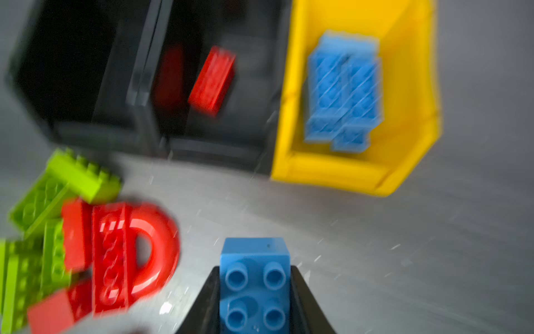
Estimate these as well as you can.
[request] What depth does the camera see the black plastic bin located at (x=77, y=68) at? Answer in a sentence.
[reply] The camera is 0.210 m from the black plastic bin located at (x=77, y=68).
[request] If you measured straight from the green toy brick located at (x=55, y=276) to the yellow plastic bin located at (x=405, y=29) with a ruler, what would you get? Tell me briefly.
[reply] About 0.426 m, straight-line.
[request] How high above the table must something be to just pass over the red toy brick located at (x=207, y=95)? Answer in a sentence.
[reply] Its top is 0.024 m up.
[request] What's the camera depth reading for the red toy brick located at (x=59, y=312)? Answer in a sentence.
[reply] Its depth is about 0.173 m.
